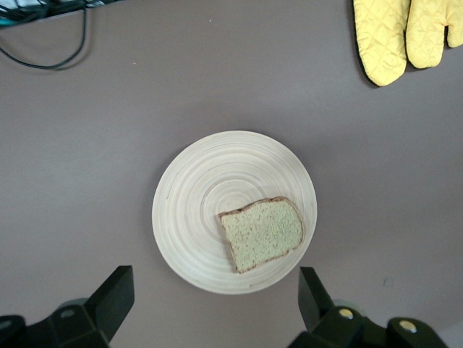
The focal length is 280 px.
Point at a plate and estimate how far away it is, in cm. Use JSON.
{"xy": [196, 188], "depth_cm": 52.0}
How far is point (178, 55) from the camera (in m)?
0.50
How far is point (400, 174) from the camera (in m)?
0.60
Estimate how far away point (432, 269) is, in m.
0.64
